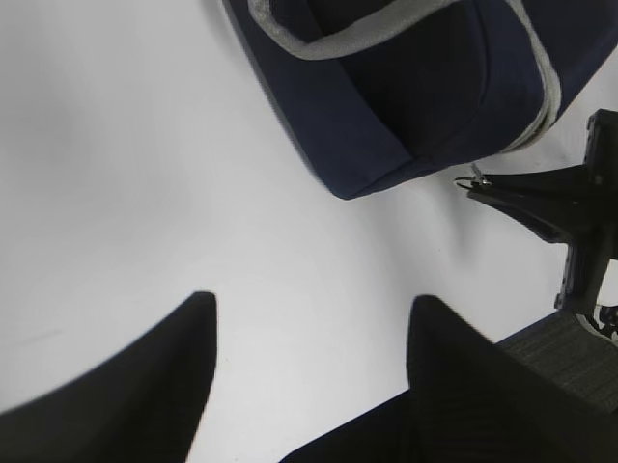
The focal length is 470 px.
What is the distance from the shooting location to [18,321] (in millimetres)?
345

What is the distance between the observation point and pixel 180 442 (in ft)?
0.299

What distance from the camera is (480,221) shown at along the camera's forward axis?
1.415ft

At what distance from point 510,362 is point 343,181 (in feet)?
0.886

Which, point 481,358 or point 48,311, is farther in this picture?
point 48,311

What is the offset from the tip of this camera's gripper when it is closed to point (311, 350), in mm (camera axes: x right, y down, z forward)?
(0, 79, 269)

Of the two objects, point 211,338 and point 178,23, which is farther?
point 178,23

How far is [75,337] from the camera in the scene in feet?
1.157

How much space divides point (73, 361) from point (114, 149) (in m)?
0.160

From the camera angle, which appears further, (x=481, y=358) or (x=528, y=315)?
(x=528, y=315)

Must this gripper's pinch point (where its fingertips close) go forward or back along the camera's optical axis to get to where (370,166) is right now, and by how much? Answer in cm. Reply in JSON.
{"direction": "forward", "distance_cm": 19.2}

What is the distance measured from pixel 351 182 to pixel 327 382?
16.8cm

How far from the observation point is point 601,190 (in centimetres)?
29.0

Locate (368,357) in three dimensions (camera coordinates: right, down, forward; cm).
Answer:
(5.0, 11.9, 39.9)

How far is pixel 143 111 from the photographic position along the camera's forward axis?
37.6 cm

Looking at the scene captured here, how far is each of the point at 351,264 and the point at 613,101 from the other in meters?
0.315

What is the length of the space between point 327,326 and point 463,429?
31.3 cm

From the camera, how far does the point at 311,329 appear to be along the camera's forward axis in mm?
391

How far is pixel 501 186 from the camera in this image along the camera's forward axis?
0.324 m

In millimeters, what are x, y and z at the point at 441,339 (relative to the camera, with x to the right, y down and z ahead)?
(27, 25, 96)

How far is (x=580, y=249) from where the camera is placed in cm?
29.1

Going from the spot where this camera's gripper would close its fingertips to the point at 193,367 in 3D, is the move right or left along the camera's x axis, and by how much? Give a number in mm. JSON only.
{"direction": "left", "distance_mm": 26}

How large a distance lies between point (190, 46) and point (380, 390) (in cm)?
32.4

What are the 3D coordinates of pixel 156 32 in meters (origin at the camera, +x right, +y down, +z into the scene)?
(-0.122, -0.147, 0.383)

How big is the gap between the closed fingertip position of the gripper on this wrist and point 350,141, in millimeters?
212
